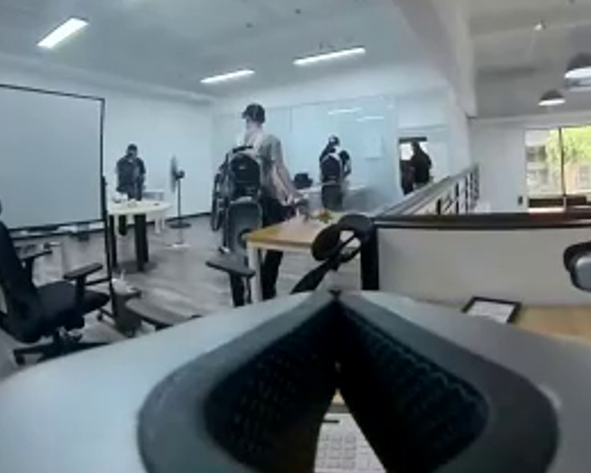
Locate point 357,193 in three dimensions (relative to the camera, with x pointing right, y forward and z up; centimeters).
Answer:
(111.8, 623.3, 76.8)

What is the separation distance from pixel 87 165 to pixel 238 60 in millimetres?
5042

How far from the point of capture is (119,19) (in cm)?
461.3

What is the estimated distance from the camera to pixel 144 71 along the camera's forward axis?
575.9cm

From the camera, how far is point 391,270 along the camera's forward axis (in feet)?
3.952

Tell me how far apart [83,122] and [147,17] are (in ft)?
11.920

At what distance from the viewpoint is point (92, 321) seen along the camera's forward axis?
280.9 cm

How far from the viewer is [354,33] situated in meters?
5.309

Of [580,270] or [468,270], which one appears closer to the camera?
[580,270]

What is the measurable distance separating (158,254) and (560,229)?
4991 millimetres

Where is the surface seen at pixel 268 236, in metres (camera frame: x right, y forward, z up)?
(-0.182, 2.334, -0.003)

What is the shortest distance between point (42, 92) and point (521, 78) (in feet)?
22.999

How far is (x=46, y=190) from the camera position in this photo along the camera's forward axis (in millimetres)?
2136

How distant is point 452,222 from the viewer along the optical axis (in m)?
1.069

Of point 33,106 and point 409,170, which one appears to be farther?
point 409,170

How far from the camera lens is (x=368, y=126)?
5.890 m

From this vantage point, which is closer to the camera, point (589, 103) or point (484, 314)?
point (484, 314)
